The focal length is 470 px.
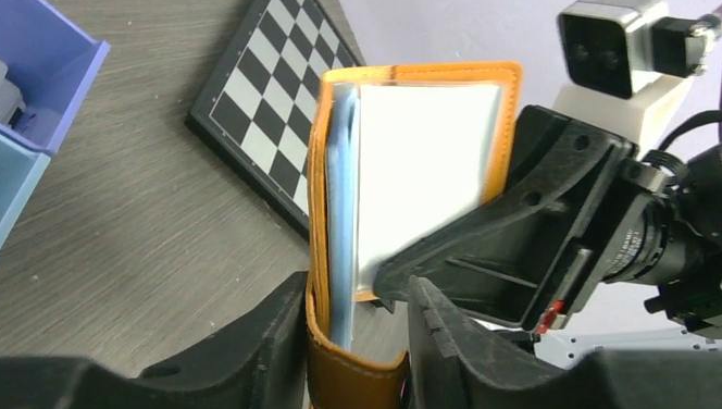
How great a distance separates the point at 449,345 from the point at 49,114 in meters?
0.221

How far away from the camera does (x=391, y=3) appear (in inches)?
28.23

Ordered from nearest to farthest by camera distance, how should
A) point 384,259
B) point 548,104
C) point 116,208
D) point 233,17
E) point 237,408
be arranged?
1. point 237,408
2. point 384,259
3. point 116,208
4. point 233,17
5. point 548,104

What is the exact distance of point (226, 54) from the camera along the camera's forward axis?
0.413 metres

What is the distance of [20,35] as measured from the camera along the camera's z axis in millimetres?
236

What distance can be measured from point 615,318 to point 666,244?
2.022ft

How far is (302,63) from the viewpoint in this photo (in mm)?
523

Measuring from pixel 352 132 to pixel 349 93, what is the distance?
1.2cm

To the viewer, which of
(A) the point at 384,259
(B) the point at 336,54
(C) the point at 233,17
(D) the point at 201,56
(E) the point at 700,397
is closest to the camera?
(E) the point at 700,397

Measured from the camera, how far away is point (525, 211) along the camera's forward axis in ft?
0.663

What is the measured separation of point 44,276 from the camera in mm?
253

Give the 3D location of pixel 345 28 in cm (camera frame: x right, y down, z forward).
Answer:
(-2.3, -26.5, 71.9)

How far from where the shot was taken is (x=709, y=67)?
61.7cm

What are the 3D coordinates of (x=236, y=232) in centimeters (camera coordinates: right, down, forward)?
(-10.3, 2.3, 38.8)

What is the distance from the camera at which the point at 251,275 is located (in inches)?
15.28

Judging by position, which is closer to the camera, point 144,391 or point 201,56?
point 144,391

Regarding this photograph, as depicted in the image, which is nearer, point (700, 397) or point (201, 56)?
point (700, 397)

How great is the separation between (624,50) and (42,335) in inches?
12.35

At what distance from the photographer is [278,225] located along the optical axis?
1.438 ft

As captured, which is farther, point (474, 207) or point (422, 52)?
point (422, 52)

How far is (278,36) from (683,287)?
0.422 m

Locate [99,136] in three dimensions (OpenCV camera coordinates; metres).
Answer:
(-0.170, -0.044, 0.307)

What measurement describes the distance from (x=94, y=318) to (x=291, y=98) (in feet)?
0.947
